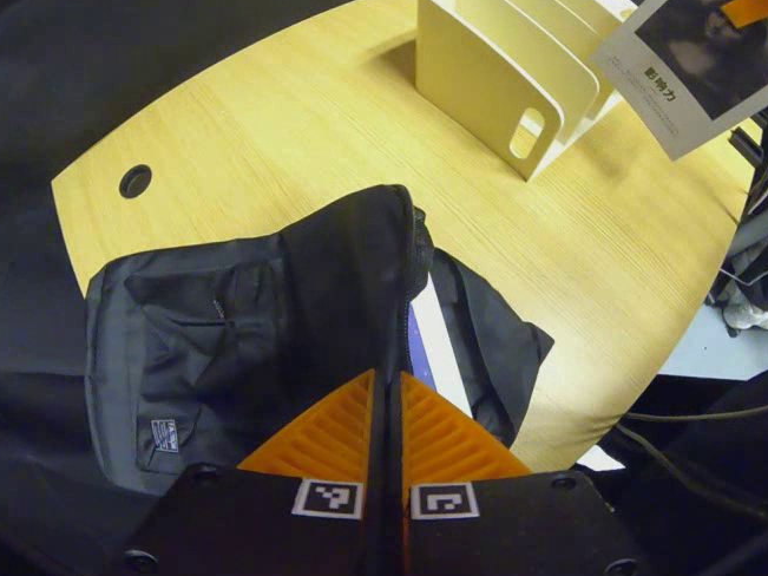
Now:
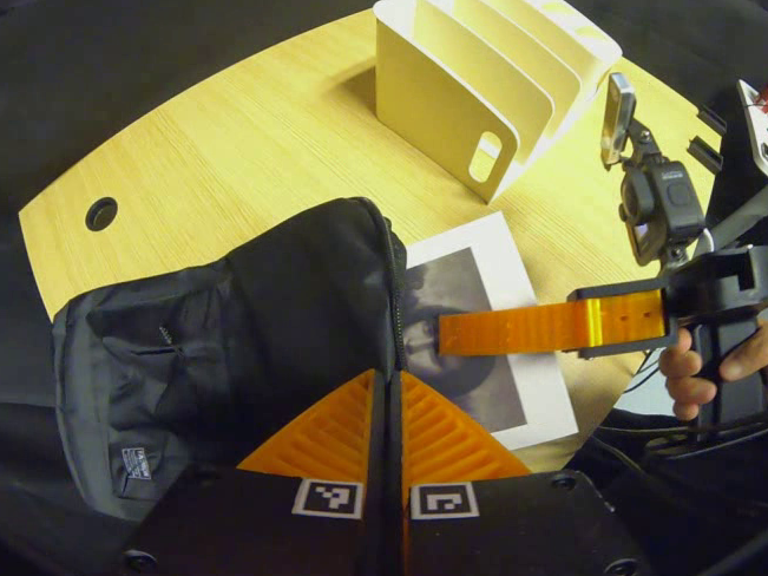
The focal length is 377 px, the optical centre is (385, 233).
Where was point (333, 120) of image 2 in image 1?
[372, 92]
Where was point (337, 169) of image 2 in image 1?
[376, 140]
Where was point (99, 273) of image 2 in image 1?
[132, 239]
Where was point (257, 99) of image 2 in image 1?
[296, 70]
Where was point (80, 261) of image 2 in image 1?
[113, 228]
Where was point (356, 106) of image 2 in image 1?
[396, 78]
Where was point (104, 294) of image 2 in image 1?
[142, 260]
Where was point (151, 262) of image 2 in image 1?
[185, 229]
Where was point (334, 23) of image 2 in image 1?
out of view
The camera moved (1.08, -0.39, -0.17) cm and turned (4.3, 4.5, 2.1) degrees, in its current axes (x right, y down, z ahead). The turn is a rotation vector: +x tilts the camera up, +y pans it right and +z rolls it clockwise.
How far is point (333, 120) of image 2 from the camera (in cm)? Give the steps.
Same point in image 1: (372, 92)
Lens distortion: too large to triangulate
Depth ≈ 55.1 cm
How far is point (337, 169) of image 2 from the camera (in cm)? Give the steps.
Same point in image 1: (376, 140)
Lens distortion: too large to triangulate
Depth ≈ 51.2 cm
